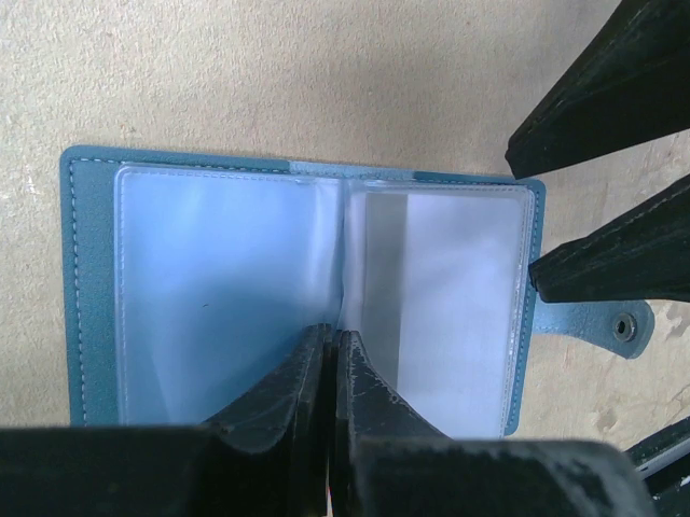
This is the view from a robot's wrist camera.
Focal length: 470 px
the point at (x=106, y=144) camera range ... 12.3 cm
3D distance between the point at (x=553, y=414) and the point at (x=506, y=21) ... 16.4 cm
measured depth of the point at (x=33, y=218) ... 12.0 cm
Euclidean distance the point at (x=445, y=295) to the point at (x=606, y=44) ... 8.4 cm
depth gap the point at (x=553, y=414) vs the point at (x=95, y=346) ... 7.8 cm
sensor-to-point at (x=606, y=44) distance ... 11.1 cm
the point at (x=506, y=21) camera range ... 16.1 cm
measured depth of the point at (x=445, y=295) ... 15.5 cm
